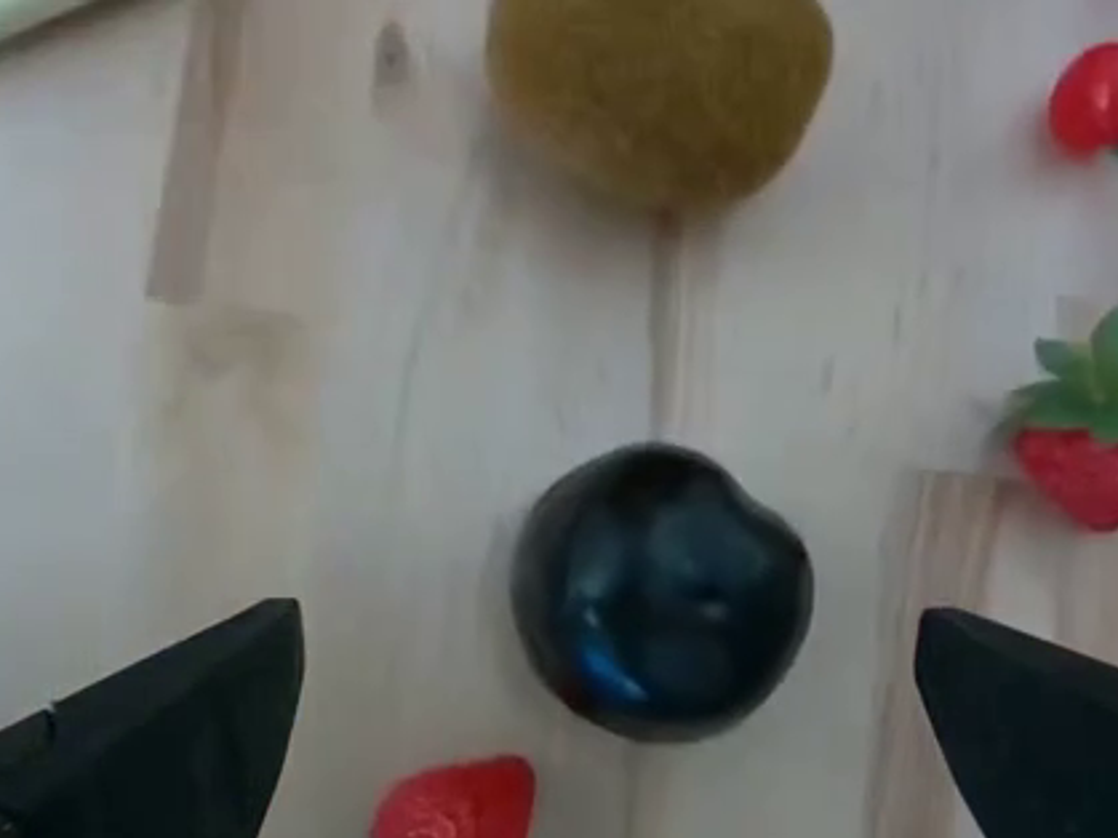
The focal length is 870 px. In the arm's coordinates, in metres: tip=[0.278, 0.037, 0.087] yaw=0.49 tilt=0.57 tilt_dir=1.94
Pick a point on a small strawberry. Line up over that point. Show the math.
Small strawberry: at (452, 833)
Going straight down, the gripper lands at: (579, 649)
Error right in the image ~ -0.021 m
Error up in the image ~ -0.033 m
Image right, in the arm's axes = (cos(yaw), sin(yaw)) = (cos(0.49), sin(0.49)) = (0.882, 0.471)
Image up, in the arm's axes = (-sin(yaw), cos(yaw)) = (-0.471, 0.882)
Move = error right * image right + error up * image up = -0.021 * (0.882, 0.471) + (-0.033) * (-0.471, 0.882) = (-0.003, -0.039) m
New position = tip + move = (0.278, 0.037) + (-0.003, -0.039) = (0.275, -0.002) m
Distance to move = sqrt((-0.003)**2 + (-0.039)**2) = 0.039 m
Lined up already (within 0.02 m)? 0.039 >= 0.02, so no
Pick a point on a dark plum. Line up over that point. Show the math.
Dark plum: at (663, 588)
Going straight down, the gripper lands at: (579, 649)
Error right in the image ~ 0.015 m
Error up in the image ~ 0.010 m
Image right, in the arm's axes = (cos(yaw), sin(yaw)) = (cos(0.49), sin(0.49)) = (0.882, 0.471)
Image up, in the arm's axes = (-sin(yaw), cos(yaw)) = (-0.471, 0.882)
Move = error right * image right + error up * image up = 0.015 * (0.882, 0.471) + 0.010 * (-0.471, 0.882) = (0.009, 0.016) m
New position = tip + move = (0.278, 0.037) + (0.009, 0.016) = (0.287, 0.053) m
Distance to move = sqrt(0.009**2 + 0.016**2) = 0.018 m
Lined up already (within 0.02 m)? 0.018 < 0.02, so yes
